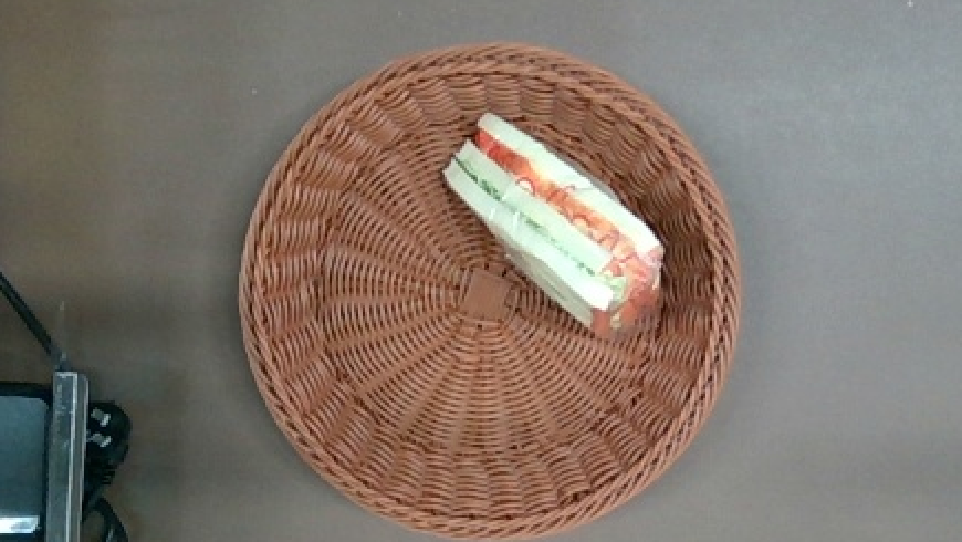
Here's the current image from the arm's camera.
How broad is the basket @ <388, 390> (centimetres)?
29 cm, roughly.
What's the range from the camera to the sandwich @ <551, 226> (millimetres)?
It's about 450 mm away.
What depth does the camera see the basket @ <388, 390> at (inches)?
The depth is 22 in.
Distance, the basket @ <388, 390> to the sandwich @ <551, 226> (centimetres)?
Around 17 cm.
